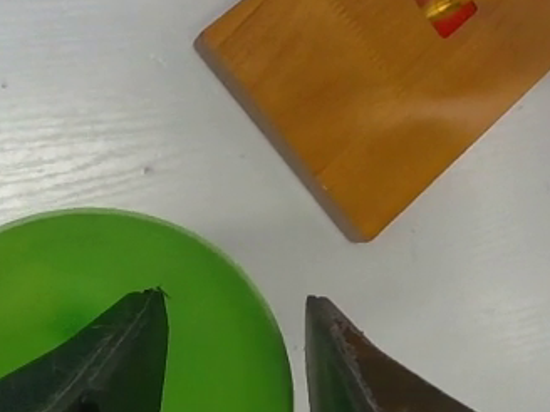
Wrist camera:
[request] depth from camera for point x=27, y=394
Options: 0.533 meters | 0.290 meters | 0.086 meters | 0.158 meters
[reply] 0.086 meters
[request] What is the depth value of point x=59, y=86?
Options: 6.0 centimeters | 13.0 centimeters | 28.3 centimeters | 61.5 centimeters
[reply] 28.3 centimeters
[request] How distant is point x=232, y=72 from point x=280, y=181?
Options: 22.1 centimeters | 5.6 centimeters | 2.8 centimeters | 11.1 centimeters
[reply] 5.6 centimeters
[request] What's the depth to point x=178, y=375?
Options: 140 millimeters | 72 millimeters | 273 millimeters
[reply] 140 millimeters
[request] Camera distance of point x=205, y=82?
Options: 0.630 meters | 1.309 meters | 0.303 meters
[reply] 0.303 meters
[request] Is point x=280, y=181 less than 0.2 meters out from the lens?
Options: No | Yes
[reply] No
